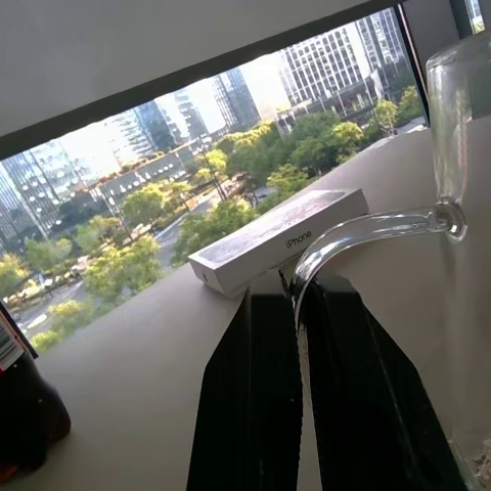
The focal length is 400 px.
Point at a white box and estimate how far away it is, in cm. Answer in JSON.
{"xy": [276, 237], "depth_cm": 38.7}
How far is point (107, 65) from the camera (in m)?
0.499
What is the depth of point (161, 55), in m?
0.531
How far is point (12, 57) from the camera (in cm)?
46.3
